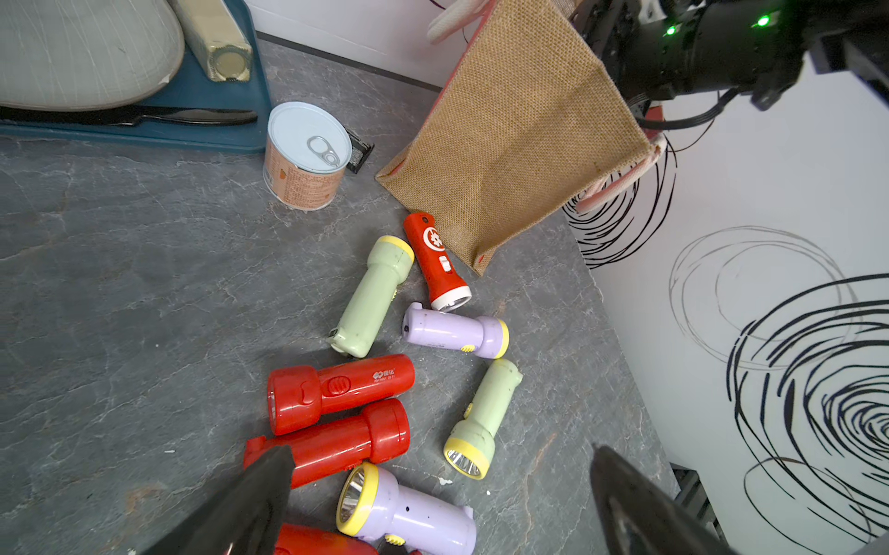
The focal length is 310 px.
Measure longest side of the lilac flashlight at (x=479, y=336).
12.3cm
